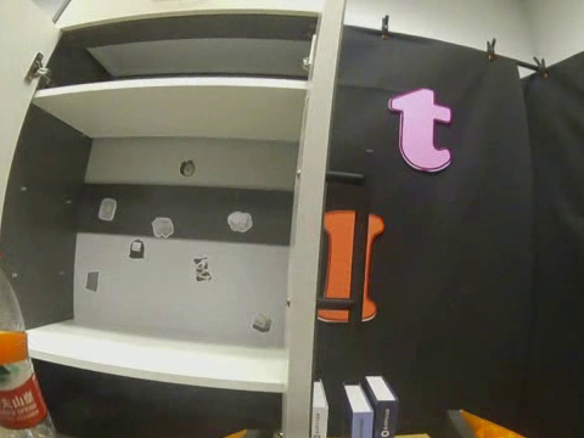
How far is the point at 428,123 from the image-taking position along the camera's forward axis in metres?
1.077

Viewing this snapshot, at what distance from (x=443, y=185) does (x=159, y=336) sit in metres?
0.866

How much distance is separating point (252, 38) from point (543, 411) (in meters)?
1.353

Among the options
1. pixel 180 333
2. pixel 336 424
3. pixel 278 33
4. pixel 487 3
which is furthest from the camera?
pixel 487 3

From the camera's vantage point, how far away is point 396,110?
1081mm

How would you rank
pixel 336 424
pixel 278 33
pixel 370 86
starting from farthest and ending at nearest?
pixel 370 86 → pixel 336 424 → pixel 278 33

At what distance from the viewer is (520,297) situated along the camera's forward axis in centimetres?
100.1

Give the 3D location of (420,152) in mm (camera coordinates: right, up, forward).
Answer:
(362, 224, 1062)

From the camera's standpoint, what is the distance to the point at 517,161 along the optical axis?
1.075 meters

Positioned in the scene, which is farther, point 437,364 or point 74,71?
point 437,364

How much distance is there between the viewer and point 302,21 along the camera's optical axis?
0.621 metres

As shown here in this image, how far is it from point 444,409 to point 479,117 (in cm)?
103.3

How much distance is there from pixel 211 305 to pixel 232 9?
26.28 inches

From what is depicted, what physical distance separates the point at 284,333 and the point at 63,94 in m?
0.696

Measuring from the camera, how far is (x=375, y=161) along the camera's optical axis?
105.6cm

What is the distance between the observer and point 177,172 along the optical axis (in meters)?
0.847

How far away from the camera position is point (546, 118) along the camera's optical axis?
42.17 inches

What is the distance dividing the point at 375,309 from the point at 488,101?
2.763 ft

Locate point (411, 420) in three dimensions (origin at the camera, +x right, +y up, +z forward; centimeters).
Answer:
(33.3, -65.4, 93.9)

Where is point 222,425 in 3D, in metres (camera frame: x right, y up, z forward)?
(-0.162, -0.480, 0.701)

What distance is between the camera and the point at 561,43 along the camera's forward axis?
1.502m

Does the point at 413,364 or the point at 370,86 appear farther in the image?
the point at 370,86

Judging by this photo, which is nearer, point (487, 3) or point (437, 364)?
point (437, 364)
